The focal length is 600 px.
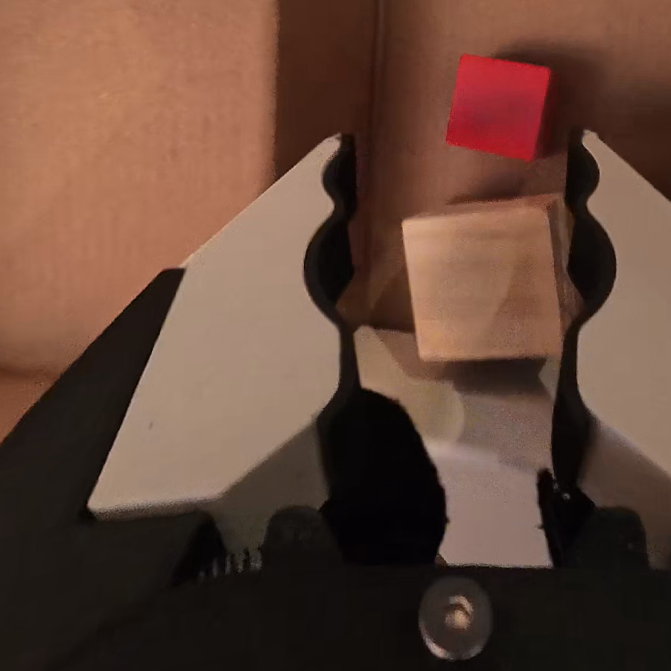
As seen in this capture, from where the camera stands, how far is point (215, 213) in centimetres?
15.8

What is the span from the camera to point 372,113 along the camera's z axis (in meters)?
0.187

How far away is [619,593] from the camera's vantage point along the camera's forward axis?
0.053 m

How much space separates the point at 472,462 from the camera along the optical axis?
0.152 m

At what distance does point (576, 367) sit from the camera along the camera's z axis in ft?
0.241

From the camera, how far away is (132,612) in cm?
6.1

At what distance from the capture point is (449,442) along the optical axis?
0.506 ft

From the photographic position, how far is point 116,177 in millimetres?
161
